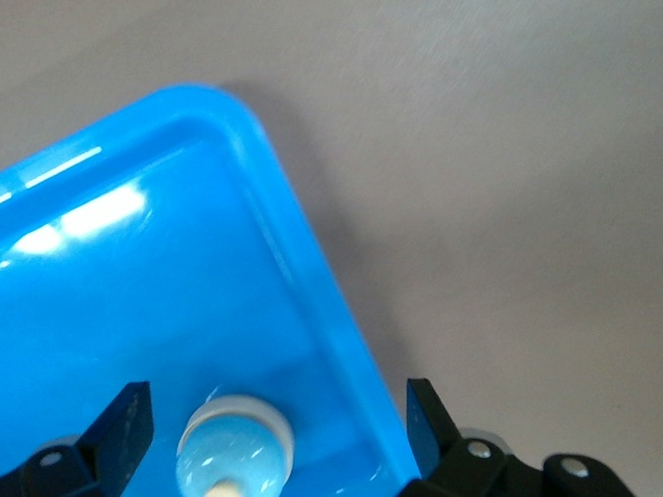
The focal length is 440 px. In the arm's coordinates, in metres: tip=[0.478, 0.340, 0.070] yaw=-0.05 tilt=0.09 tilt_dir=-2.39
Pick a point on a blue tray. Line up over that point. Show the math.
Blue tray: pixel (146, 250)
Spot straight below the gripper: (294, 316)
Error right in the picture ≈ -0.078 m
Error up in the picture ≈ 0.037 m
Picture right, in the arm's axes = (cos(yaw), sin(yaw)) = (cos(-0.05), sin(-0.05)) = (0.999, -0.050)
Picture up, in the arm's axes = (-sin(yaw), cos(yaw)) = (0.050, 0.999)
Move = error right × picture right + error up × picture up = -0.078 × (0.999, -0.050) + 0.037 × (0.050, 0.999) = (-0.076, 0.041) m
New position = tip + move = (0.478, 0.340) + (-0.076, 0.041) = (0.402, 0.381) m
Distance to move = √((-0.076)² + 0.041²) = 0.086 m
Lined up before moving (within 0.02 m)? 0.086 ≥ 0.02, so no
